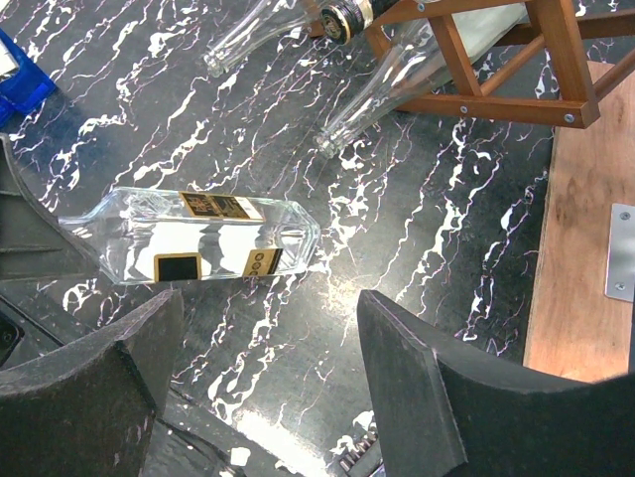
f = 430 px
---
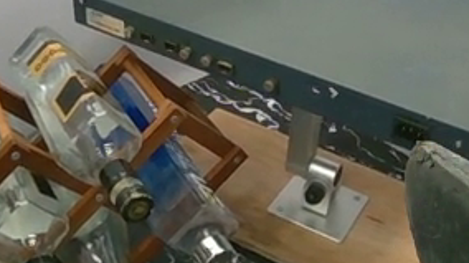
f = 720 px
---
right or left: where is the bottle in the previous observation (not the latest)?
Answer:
left
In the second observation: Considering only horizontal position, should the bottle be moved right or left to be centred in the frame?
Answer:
right
